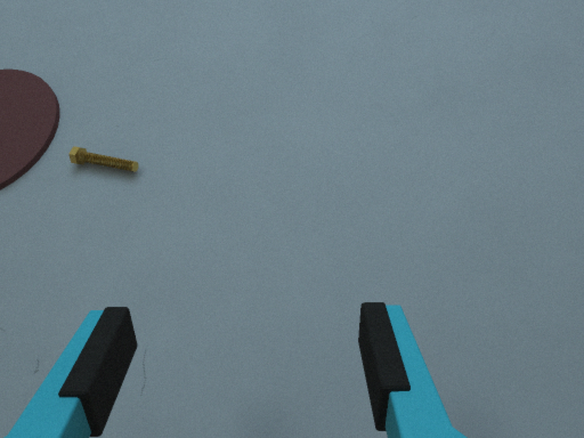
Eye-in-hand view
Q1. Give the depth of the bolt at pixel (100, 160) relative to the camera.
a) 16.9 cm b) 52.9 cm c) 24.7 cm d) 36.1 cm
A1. c

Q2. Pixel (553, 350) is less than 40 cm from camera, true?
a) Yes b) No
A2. a

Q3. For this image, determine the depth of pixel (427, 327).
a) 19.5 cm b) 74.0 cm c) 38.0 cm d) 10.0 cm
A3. a

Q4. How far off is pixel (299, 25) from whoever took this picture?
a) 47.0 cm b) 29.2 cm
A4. b

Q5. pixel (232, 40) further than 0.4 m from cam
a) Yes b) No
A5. b

